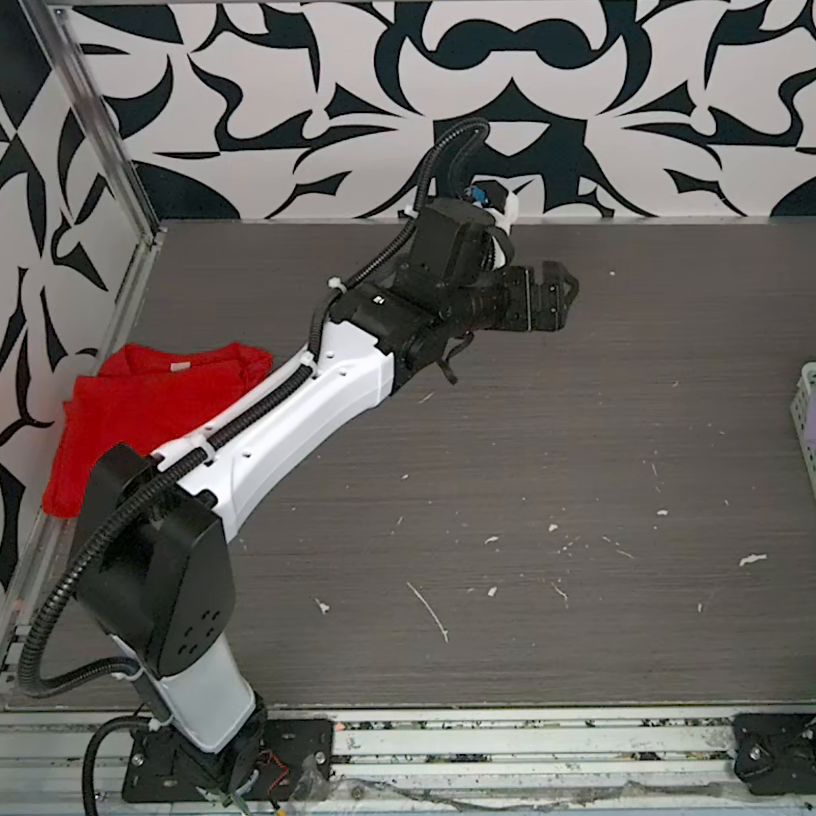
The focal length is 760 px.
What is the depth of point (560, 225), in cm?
127.2
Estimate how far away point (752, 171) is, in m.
1.209
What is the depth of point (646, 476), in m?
0.958
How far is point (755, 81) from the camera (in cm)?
109.1
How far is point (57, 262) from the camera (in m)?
1.029
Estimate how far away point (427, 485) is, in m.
0.950
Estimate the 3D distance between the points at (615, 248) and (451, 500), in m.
0.540
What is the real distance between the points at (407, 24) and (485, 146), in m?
0.232
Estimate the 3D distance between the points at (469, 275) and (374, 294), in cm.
8.8
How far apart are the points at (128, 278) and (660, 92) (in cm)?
88.8
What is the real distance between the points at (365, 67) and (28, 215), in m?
0.481
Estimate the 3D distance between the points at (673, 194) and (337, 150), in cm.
54.5
